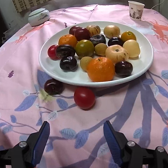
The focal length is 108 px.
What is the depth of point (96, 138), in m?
0.14
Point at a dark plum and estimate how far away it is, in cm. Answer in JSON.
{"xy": [53, 86], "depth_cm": 18.3}
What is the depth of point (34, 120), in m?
0.17
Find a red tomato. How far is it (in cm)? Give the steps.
Pixel: (84, 98)
Edges: (73, 95), (95, 101)
Size in the image = √((95 - 73)² + (101 - 95)²) = 23 px
True size ≈ 3.2 cm
Distance from the camera = focal length × true size / size in the image = 108 × 3.2 / 23 = 15.0 cm
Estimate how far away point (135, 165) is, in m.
0.05
